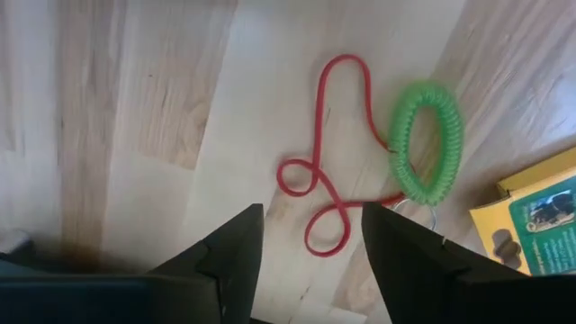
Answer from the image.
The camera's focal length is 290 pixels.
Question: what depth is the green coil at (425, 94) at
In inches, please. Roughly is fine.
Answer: About 5 in.

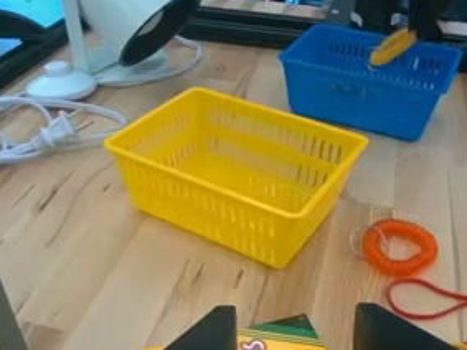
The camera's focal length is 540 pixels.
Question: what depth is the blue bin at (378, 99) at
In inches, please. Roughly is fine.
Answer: About 19 in.

